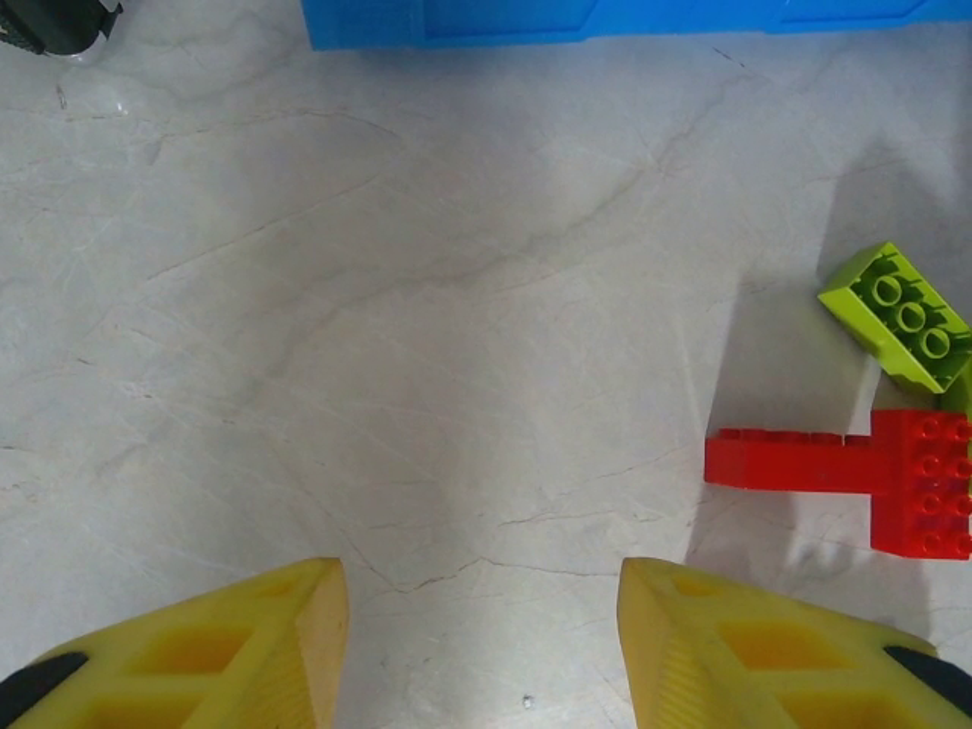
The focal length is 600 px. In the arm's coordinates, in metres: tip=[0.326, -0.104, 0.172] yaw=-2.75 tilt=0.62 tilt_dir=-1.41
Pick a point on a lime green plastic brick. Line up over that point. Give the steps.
Lime green plastic brick: pixel (883, 299)
Where the gripper would land: (420, 506)
Error right in the image ~ 0.207 m
Error up in the image ~ 0.088 m
Image right, in the arm's axes = (cos(yaw), sin(yaw)) = (cos(-2.75), sin(-2.75)) = (-0.924, -0.382)
Image up, in the arm's axes = (-sin(yaw), cos(yaw)) = (0.382, -0.924)
Move = error right * image right + error up * image up = 0.207 * (-0.924, -0.382) + 0.088 * (0.382, -0.924) = (-0.158, -0.160) m
New position = tip + move = (0.326, -0.104) + (-0.158, -0.160) = (0.168, -0.264) m
Distance to move = sqrt((-0.158)**2 + (-0.160)**2) = 0.225 m
Lined up to begin with (within 0.02 m)? 0.225 >= 0.02, so no
